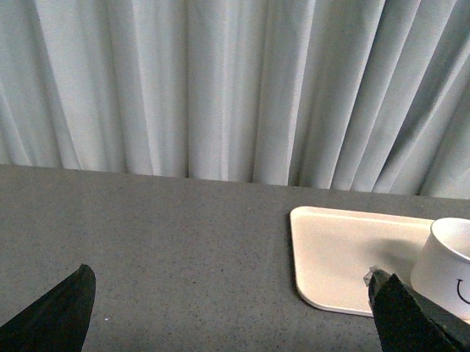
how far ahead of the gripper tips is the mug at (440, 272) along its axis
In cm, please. Approx. 18.9 centimetres.
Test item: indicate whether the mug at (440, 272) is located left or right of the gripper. Going by the photo, right.
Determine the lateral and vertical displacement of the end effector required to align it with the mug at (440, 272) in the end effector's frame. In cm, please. It's 24.3 centimetres to the right and 16.3 centimetres down in the gripper's frame.
